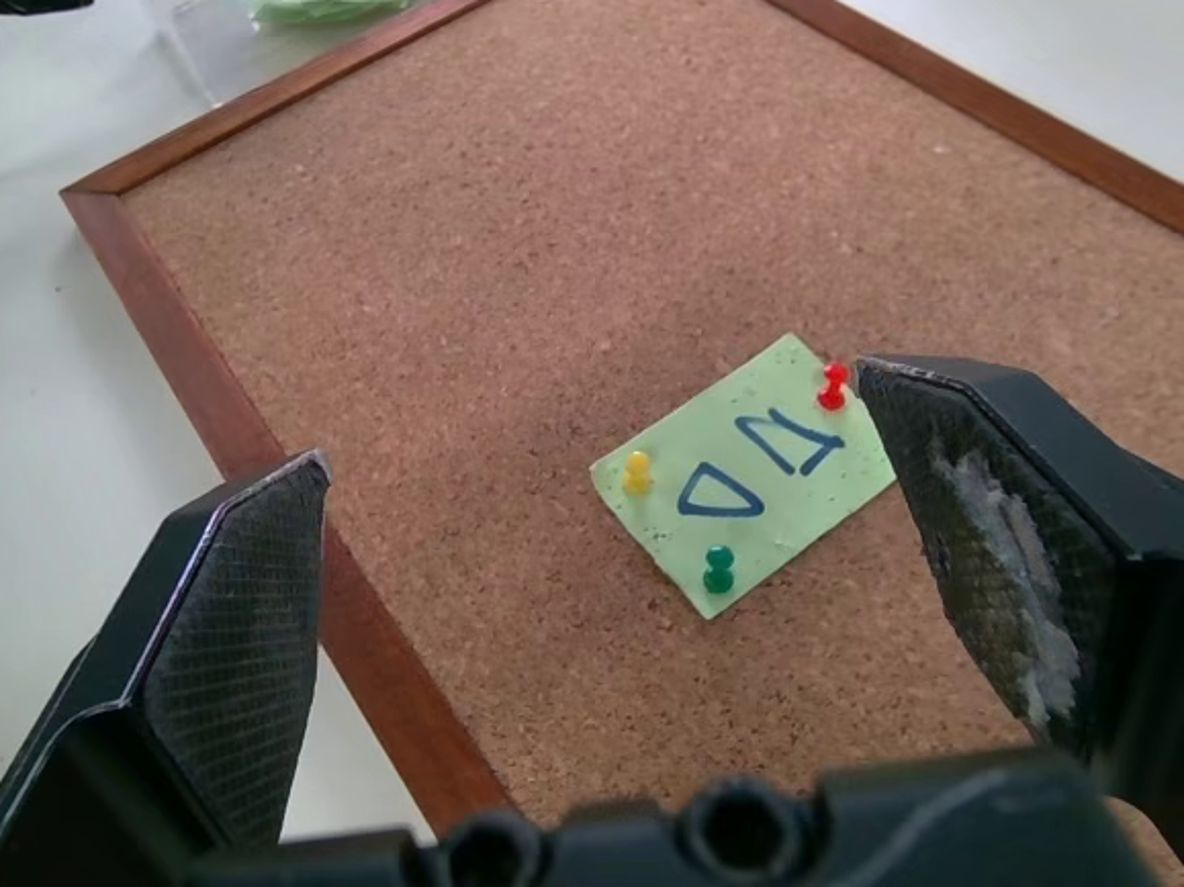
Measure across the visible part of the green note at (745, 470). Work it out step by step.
Actual span ≈ 5.2 cm
Edge pixels: (693, 399), (804, 548)
Apparent span = √((804 - 693)² + (548 - 399)²) = 186 px
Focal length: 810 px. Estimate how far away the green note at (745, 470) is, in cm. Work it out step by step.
Distance = focal length × actual span / apparent span = 810 × 5.2 / 186 = 22.6 cm
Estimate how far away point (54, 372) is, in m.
0.263
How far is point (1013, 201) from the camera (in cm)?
26.8
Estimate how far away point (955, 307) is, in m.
0.247
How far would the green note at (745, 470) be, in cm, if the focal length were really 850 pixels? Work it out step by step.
Distance = focal length × actual span / apparent span = 850 × 5.2 / 186 = 23.8 cm
